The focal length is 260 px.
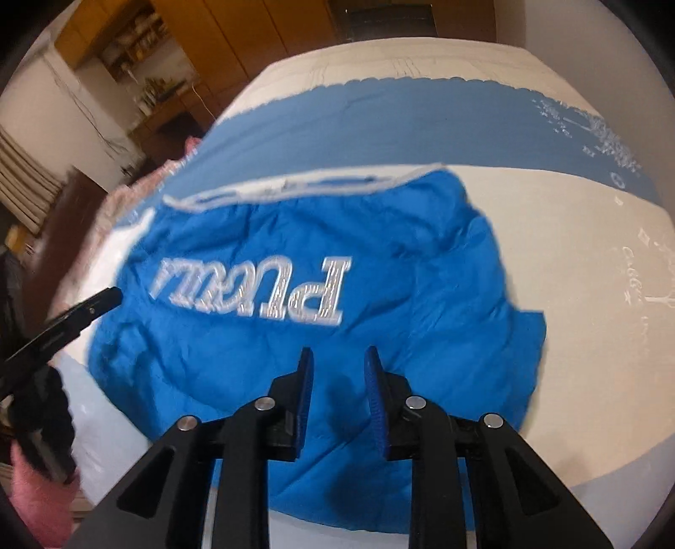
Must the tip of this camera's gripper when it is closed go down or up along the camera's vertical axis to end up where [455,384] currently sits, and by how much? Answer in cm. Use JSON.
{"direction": "down", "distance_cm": 2.2}

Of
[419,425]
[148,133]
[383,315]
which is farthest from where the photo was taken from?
[148,133]

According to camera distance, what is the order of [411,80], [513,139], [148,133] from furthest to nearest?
[148,133] > [411,80] > [513,139]

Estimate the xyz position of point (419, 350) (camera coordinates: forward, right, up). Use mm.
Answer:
(159, 54, -41)

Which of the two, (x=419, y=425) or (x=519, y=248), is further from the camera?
(x=519, y=248)

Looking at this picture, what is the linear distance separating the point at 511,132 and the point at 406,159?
0.18 meters

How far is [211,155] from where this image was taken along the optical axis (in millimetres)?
422

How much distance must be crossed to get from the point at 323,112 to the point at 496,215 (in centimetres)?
33.5

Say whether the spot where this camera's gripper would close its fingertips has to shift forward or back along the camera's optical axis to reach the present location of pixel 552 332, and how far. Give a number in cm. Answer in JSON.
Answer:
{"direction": "forward", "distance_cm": 3.0}

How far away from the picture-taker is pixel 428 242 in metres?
0.19

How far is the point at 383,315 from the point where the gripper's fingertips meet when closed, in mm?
62

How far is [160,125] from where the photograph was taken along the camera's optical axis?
1648 millimetres

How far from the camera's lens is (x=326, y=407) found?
0.529 ft

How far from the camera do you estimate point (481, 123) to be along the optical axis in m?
0.28

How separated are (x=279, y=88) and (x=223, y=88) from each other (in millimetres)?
1587

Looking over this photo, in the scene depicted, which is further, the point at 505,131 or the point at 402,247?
the point at 505,131

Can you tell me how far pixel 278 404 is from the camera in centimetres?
8.0

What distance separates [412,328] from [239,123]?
1.820 feet

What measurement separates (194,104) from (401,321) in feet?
7.95

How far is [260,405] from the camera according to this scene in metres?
0.08

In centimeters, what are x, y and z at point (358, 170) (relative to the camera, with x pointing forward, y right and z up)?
(28.8, 2.6, 14.0)

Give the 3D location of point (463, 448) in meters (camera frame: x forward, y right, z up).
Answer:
(0.064, 0.041, -0.052)

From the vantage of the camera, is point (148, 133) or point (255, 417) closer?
point (255, 417)

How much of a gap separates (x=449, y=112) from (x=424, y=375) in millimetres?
377

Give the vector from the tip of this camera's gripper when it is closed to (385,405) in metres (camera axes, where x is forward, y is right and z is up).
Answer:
(-0.046, 0.016, -0.005)

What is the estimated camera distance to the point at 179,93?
143.0 cm

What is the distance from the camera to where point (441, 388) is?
138mm
